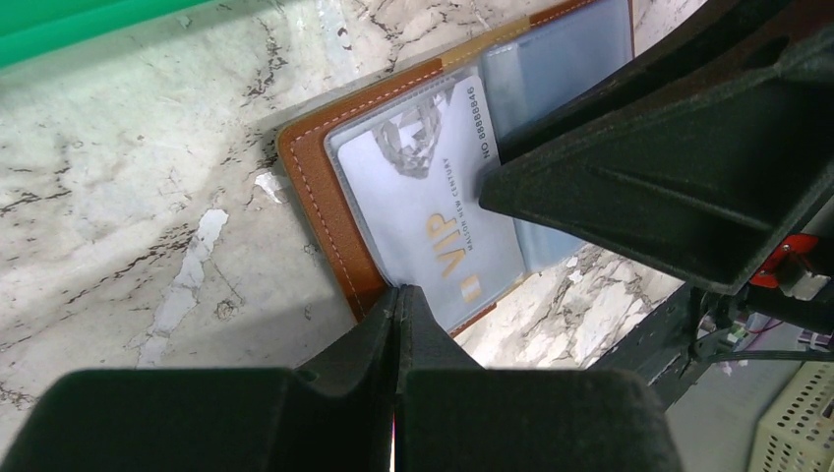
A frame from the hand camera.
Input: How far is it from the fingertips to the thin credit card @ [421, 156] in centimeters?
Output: The gap between the jaw tips and the thin credit card @ [421, 156] is about 4.8 cm.
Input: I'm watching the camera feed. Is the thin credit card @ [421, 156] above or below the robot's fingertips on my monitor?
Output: In the camera image, the thin credit card @ [421, 156] is above the robot's fingertips.
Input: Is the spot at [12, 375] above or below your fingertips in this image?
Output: In the image, the spot at [12, 375] is below the fingertips.
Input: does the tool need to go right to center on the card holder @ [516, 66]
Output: Yes
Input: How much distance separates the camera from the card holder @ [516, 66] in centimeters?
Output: The camera is separated from the card holder @ [516, 66] by 14.2 cm.
